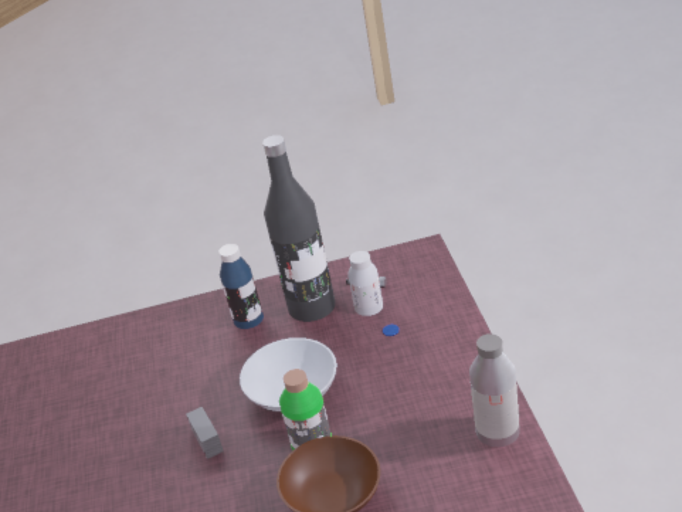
Relative to the camera, the bottle at x=494, y=393 sits at a depth of 4 feet.
The distance from the camera to the block at x=204, y=433 is 4 feet.
The depth of the point at x=314, y=481 is 4 feet.
A string stretched from the bottle at x=494, y=393 to the point at x=383, y=187 would measure 6 feet.
The range from the camera to the point at x=255, y=385 is 4 feet.
